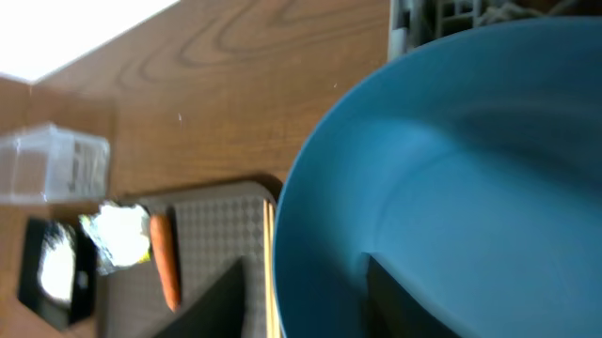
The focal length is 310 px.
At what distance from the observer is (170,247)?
43.2 centimetres

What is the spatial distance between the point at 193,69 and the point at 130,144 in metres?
0.197

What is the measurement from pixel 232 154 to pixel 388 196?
0.254 meters

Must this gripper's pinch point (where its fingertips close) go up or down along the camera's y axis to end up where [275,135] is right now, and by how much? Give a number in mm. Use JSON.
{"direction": "up", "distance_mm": 73}

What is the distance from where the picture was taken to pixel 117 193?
1.824 feet

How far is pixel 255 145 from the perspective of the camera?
383mm

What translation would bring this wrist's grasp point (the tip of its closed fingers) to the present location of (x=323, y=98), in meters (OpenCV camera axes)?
(0.027, -0.111, 0.240)

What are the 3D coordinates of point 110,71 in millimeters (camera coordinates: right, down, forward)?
(-388, -198, 625)

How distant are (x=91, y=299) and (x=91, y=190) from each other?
7.79 inches

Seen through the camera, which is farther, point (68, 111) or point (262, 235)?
point (68, 111)

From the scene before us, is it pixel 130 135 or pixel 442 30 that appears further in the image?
pixel 130 135

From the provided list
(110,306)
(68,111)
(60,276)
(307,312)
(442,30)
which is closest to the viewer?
(307,312)

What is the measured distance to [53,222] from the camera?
27.13 inches

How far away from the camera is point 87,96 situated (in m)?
0.675

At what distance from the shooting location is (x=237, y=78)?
1.353ft

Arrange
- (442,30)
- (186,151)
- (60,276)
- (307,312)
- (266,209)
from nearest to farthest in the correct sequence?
(307,312) → (442,30) → (266,209) → (186,151) → (60,276)

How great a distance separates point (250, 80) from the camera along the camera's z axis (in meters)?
0.399

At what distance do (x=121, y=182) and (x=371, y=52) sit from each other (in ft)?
1.594

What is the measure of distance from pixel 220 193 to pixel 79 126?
50.0cm

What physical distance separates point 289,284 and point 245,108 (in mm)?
279

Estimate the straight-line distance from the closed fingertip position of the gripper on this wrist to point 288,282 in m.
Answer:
0.075

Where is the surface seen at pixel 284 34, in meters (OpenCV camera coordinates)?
(-0.017, -0.164, 0.374)

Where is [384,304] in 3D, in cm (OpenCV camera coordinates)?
(1.8, 2.9, 6.5)

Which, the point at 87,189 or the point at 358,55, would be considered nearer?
the point at 358,55

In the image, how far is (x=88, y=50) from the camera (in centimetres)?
69.2

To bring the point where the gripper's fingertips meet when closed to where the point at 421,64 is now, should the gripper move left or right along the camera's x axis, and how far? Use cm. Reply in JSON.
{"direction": "right", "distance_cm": 6.0}

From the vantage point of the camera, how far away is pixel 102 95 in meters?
0.633
